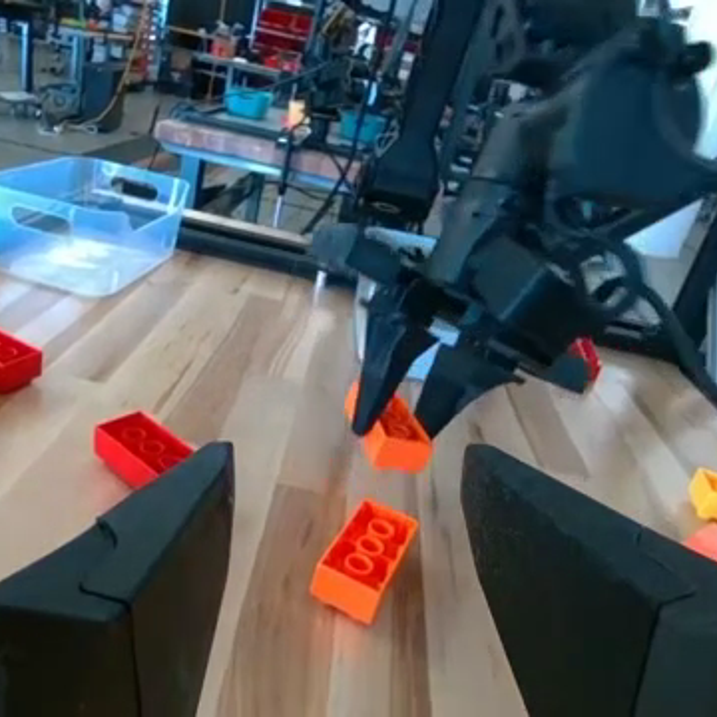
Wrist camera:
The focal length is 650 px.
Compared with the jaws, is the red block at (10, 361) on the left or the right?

left

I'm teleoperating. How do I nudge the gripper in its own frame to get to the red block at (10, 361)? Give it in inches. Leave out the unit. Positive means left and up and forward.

7.9, -3.4, 11.7

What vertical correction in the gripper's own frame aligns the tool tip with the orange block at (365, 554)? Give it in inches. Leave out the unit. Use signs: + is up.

-5.6

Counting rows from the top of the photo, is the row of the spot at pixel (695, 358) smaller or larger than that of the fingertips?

Smaller

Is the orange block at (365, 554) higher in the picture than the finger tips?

Nope

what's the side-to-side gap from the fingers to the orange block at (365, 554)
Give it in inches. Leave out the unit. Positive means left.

-0.8

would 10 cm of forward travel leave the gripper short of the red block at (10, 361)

Yep

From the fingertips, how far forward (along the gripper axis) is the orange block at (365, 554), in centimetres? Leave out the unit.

17.0

